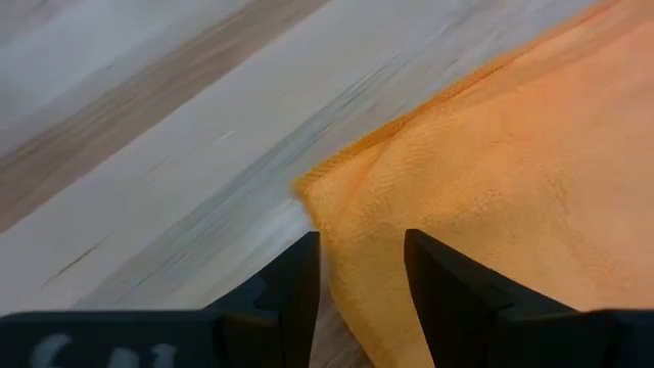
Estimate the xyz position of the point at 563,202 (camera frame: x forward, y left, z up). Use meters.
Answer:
(0.122, -0.087, -0.006)

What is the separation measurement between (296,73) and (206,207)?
68 millimetres

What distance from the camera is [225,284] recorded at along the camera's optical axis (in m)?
0.115

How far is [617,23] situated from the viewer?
0.487ft

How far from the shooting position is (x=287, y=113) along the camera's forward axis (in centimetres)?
13.7

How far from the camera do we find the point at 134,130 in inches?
5.38

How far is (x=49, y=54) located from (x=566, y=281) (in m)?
0.236

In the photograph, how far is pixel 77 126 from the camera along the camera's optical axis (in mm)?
138

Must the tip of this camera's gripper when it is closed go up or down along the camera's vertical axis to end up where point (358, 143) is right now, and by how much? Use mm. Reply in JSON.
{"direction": "up", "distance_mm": 36}

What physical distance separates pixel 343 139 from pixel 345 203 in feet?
0.088

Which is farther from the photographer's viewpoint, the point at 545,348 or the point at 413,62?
the point at 413,62

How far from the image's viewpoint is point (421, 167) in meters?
0.127

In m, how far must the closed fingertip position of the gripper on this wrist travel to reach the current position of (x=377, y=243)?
0.011

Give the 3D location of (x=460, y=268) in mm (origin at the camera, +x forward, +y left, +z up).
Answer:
(76, -30, -19)

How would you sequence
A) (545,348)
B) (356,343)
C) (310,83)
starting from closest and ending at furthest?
1. (545,348)
2. (356,343)
3. (310,83)

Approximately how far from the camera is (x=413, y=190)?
12.3cm

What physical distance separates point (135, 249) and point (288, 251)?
0.069 metres

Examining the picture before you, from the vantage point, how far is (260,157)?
13.1 cm

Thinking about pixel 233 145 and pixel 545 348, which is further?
pixel 233 145

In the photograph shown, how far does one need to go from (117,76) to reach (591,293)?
207mm

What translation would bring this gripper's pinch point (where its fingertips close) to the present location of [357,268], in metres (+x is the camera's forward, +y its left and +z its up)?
(0.006, 0.001, -0.009)

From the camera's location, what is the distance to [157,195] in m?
0.127

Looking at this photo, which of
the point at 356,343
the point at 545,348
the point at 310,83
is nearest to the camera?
the point at 545,348

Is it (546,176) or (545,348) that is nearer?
(545,348)

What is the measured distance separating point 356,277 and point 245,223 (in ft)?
0.147

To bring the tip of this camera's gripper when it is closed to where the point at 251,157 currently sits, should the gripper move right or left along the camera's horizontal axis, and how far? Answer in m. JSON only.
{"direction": "left", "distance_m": 0.041}

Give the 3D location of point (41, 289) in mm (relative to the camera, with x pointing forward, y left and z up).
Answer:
(116, 102, -36)
